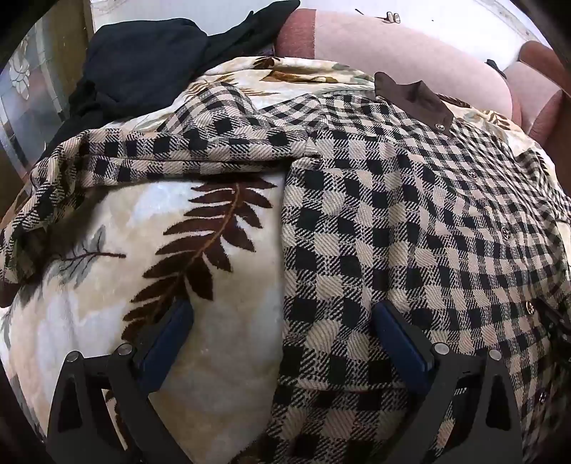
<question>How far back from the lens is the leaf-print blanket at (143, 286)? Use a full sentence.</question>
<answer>Along the camera's viewing axis, the leaf-print blanket at (143, 286) is 11.0 cm out.</answer>
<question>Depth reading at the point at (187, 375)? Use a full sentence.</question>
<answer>From the lens, the point at (187, 375) is about 8.6 cm away.</answer>
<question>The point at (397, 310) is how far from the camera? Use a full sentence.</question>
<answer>The point at (397, 310) appears at a camera distance of 9.0 cm.</answer>
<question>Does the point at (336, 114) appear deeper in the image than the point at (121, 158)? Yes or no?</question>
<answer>yes</answer>
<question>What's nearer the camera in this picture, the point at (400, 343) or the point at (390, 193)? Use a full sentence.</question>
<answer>Of the point at (400, 343) and the point at (390, 193), the one in front from the camera's view is the point at (400, 343).</answer>
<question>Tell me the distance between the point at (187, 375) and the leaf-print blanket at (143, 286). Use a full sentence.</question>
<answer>From the point at (187, 375) to the leaf-print blanket at (143, 286) it is 5.9 cm.</answer>
